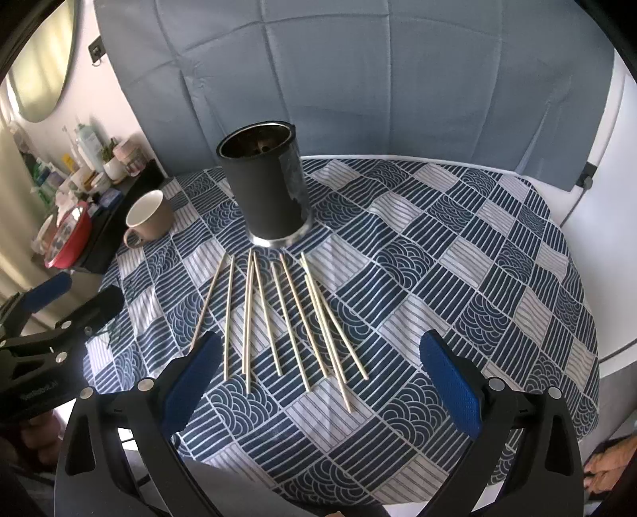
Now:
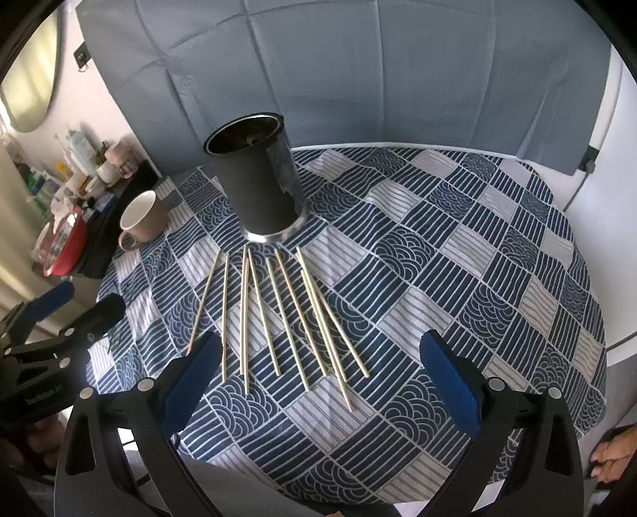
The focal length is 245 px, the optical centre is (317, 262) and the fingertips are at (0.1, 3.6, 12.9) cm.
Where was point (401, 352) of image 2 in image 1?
[399, 356]
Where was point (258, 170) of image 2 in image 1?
[269, 176]
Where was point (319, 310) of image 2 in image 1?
[321, 314]
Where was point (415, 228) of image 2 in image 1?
[415, 238]
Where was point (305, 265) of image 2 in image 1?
[309, 270]
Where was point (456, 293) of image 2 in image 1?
[453, 302]
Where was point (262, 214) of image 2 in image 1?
[269, 219]
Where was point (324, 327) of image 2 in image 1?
[326, 330]
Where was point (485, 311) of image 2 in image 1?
[481, 319]
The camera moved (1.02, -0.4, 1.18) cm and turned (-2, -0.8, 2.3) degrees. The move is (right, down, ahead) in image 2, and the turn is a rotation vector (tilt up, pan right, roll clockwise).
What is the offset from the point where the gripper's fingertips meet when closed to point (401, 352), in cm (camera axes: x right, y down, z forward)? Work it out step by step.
Same point in image 1: (399, 356)
Lens distortion: small
With the camera's turn undone = (399, 356) rotated by (2, 0.8, -2.3) degrees = (405, 343)
Shift in y = 343 - 352 = -9 px, too small to triangulate
Depth ~ 25.8 cm
Right of the camera ~ 9.7 cm
Down from the camera ~ 10.4 cm
From the fingertips = (right, down, depth) - fingertips = (9.7, 10.4, 25.8) - (0.1, 3.6, 12.9) = (9.6, 6.8, 12.9) cm
Would closing now pinch that exact spot? no
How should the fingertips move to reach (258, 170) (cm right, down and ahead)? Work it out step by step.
Same point in image 1: (269, 176)
Lens distortion: too large to triangulate
Depth ~ 24.3 cm
Right of the camera ~ -6.3 cm
Down from the camera ~ -9.9 cm
From the fingertips = (right, down, depth) - fingertips = (-6.3, -9.9, 24.3) - (0.1, 3.6, 12.9) = (-6.4, -13.5, 11.4) cm
Would closing now pinch that exact spot? no
